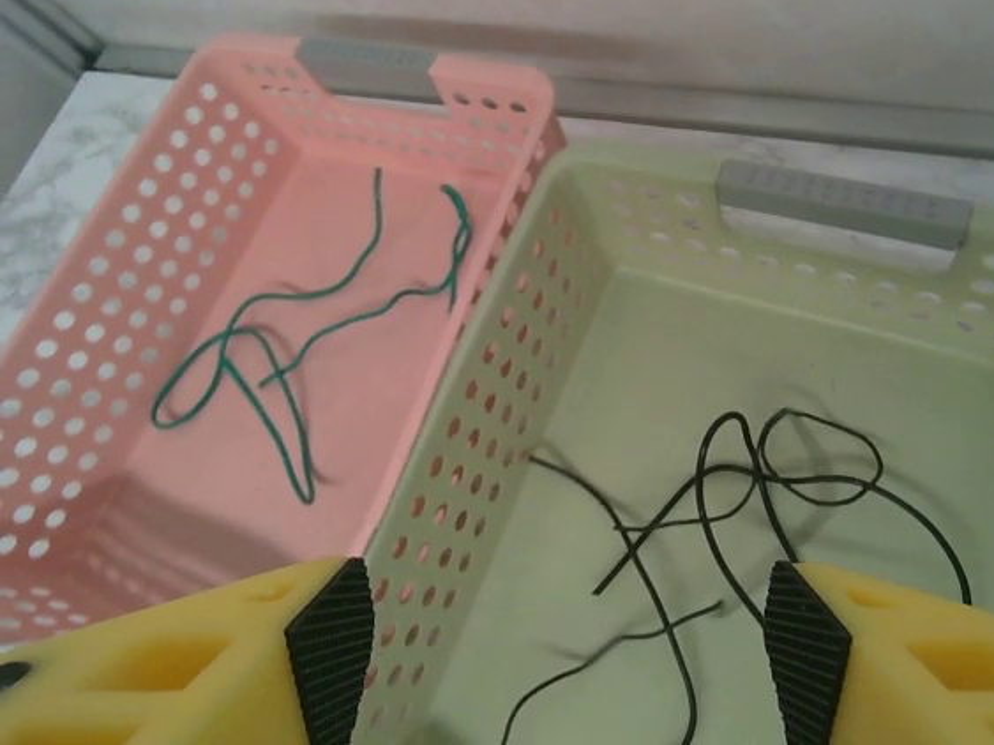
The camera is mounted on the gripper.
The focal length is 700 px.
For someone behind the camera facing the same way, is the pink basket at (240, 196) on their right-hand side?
No.
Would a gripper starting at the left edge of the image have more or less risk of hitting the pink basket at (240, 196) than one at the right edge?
More.
